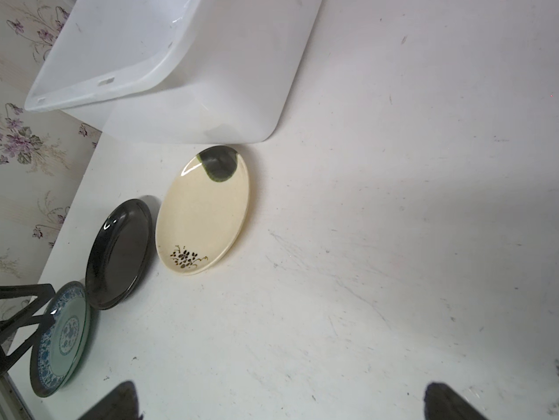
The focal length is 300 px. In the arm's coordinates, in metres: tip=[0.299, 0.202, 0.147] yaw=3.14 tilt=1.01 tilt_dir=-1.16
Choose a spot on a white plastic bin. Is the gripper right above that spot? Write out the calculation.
White plastic bin: pixel (172, 62)
Spot straight below the gripper: (388, 382)
Gap right in the picture ≈ -0.083 m
Gap up in the picture ≈ 0.196 m
Picture right, in the arm's axes = (cos(yaw), sin(yaw)) = (cos(3.14), sin(3.14)) = (-1.000, 0.002)
Picture up, in the arm's axes = (-sin(yaw), cos(yaw)) = (-0.002, -1.000)
Move = gap right × picture right + gap up × picture up = -0.083 × (-1.000, 0.002) + 0.196 × (-0.002, -1.000) = (0.083, -0.196) m
New position = tip + move = (0.299, 0.202) + (0.083, -0.196) = (0.382, 0.006) m
Distance to move = √(0.083² + (-0.196)²) = 0.213 m
Lined up (within 0.02 m)? 0.213 ≥ 0.02, so no
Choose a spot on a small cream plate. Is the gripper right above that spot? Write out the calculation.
Small cream plate: pixel (207, 198)
Spot straight below the gripper: (388, 382)
Gap right in the picture ≈ -0.186 m
Gap up in the picture ≈ 0.190 m
Picture right, in the arm's axes = (cos(yaw), sin(yaw)) = (cos(3.14), sin(3.14)) = (-1.000, 0.002)
Picture up, in the arm's axes = (-sin(yaw), cos(yaw)) = (-0.002, -1.000)
Move = gap right × picture right + gap up × picture up = -0.186 × (-1.000, 0.002) + 0.190 × (-0.002, -1.000) = (0.186, -0.190) m
New position = tip + move = (0.299, 0.202) + (0.186, -0.190) = (0.485, 0.012) m
Distance to move = √(0.186² + (-0.190)²) = 0.266 m
Lined up (within 0.02 m)? 0.266 ≥ 0.02, so no
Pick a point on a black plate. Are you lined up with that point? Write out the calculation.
Black plate: pixel (122, 248)
Spot straight below the gripper: (388, 382)
Gap right in the picture ≈ -0.356 m
Gap up in the picture ≈ 0.164 m
Picture right, in the arm's axes = (cos(yaw), sin(yaw)) = (cos(3.14), sin(3.14)) = (-1.000, 0.002)
Picture up, in the arm's axes = (-sin(yaw), cos(yaw)) = (-0.002, -1.000)
Move = gap right × picture right + gap up × picture up = -0.356 × (-1.000, 0.002) + 0.164 × (-0.002, -1.000) = (0.356, -0.165) m
New position = tip + move = (0.299, 0.202) + (0.356, -0.165) = (0.655, 0.037) m
Distance to move = √(0.356² + (-0.165)²) = 0.392 m
Lined up (within 0.02 m)? 0.392 ≥ 0.02, so no
